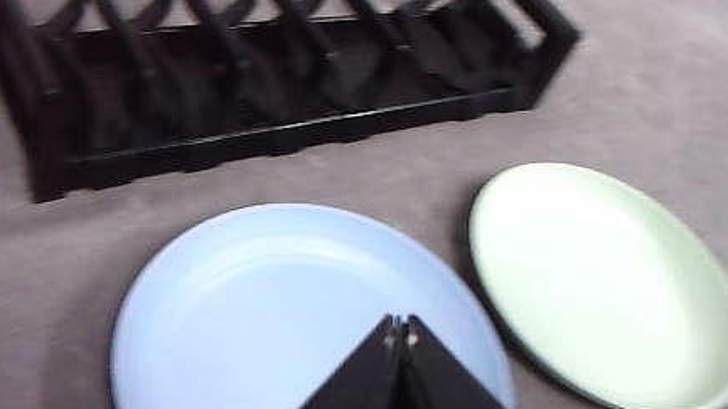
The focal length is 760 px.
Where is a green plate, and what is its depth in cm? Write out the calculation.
Location: (607, 285)
Edges: (493, 177), (723, 406)
Size in pixels = √((723 - 493)² + (406 - 177)²) = 325 px
Physical size ≈ 20.3 cm
Depth = focal length · physical size / size in pixels = 760 · 20.3 / 325 = 47.5 cm
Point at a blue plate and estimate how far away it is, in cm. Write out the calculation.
Location: (280, 347)
Edges: (111, 375), (465, 285)
Size in pixels = √((465 - 111)² + (375 - 285)²) = 365 px
Physical size ≈ 19.4 cm
Depth = focal length · physical size / size in pixels = 760 · 19.4 / 365 = 40.4 cm
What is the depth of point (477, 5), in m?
0.60
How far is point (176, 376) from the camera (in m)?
0.37
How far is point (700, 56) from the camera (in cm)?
83.9
